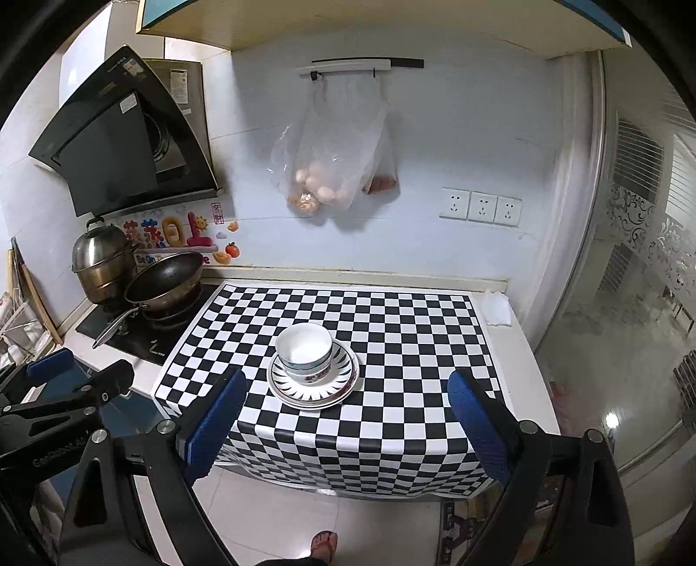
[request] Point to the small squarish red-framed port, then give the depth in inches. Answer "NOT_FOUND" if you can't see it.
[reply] NOT_FOUND
[request] Any wok in view? Reply YES or NO.
[reply] YES
[request] What's the spatial distance between the spot at pixel (x=496, y=288) and the checkered mat seen at (x=413, y=348) in inches? Just the number. Answer "NOT_FOUND" if you can't see it.
[reply] 16.3
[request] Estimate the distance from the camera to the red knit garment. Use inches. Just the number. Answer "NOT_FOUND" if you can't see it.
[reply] NOT_FOUND
